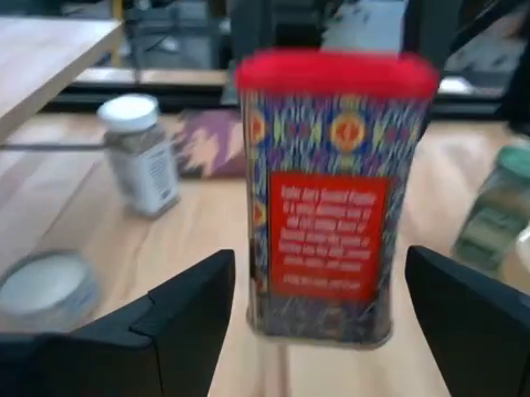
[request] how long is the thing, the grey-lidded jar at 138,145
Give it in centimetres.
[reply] 11.2 cm
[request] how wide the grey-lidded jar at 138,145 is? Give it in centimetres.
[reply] 5.3 cm
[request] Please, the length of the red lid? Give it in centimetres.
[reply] 4.2 cm
